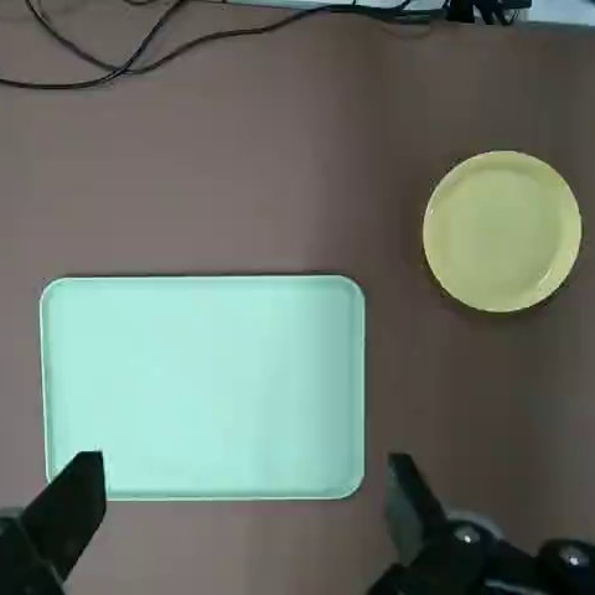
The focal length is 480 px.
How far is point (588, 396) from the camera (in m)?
0.582
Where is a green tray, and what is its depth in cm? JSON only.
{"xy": [215, 387], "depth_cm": 57.8}
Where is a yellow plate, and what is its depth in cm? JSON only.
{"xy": [501, 222], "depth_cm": 56.8}
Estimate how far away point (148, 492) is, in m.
0.583
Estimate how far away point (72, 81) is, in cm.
56.1
